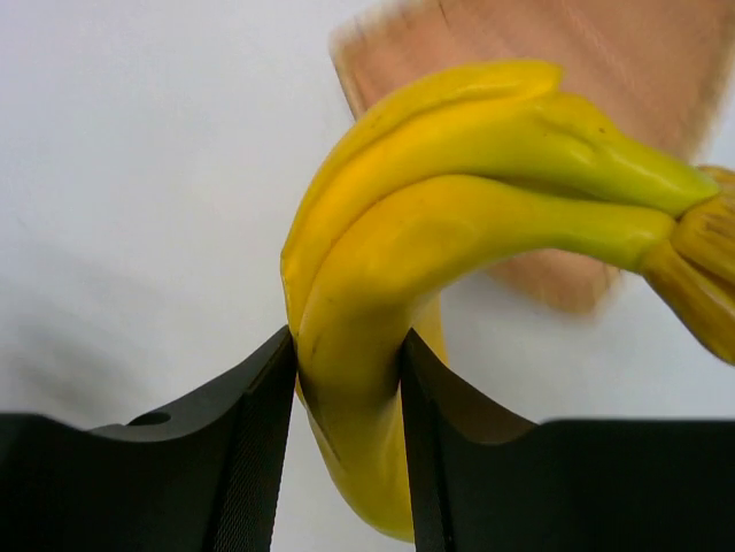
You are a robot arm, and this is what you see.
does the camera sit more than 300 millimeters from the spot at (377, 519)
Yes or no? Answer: no
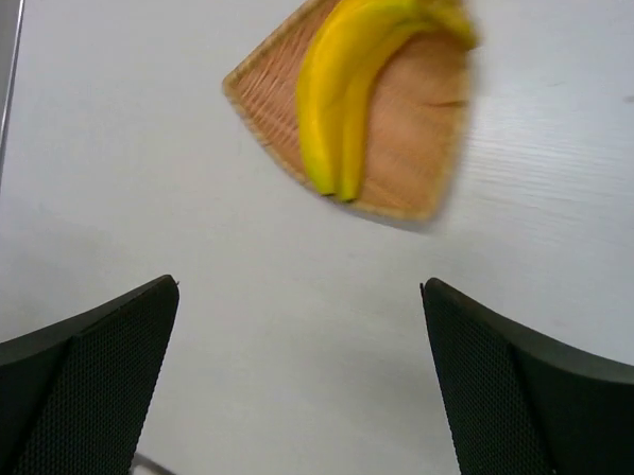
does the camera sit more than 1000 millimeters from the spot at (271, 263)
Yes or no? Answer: no
